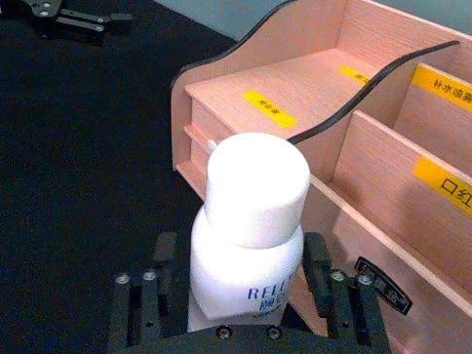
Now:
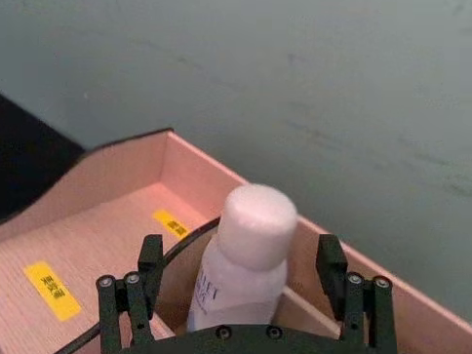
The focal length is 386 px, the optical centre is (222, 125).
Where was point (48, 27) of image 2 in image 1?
out of view
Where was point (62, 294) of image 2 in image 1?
[278, 111]
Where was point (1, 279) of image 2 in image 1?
[225, 99]
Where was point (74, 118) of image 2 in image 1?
[231, 15]
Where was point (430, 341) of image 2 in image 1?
out of view
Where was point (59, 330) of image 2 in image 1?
[284, 132]
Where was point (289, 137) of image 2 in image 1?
out of view
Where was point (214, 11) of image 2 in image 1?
out of view
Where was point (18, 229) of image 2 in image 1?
[228, 68]
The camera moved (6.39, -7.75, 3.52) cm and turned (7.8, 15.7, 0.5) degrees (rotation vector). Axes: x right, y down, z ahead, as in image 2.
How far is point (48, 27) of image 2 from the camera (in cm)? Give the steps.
Match in image 1: out of view, so can't triangulate
Depth ~ 53.4 cm
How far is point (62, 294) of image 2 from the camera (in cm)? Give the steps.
Match in image 1: (278, 111)
Lens distortion: small
Corrected for the turn = (278, 111) rotated by (-7.8, -15.7, -0.5) degrees = (172, 164)
Shift in y = 164 - 294 = -130 px
Pixels from centre = 164 - 125 = 39 px
Depth = (focal length * move down - pixels from centre * move ahead) / shift = (386 * (-7.75) - 39 * 3.52) / (-130) = (-2991.5 - 137.28) / (-130) = -3128.78 / (-130) = 24.1 cm
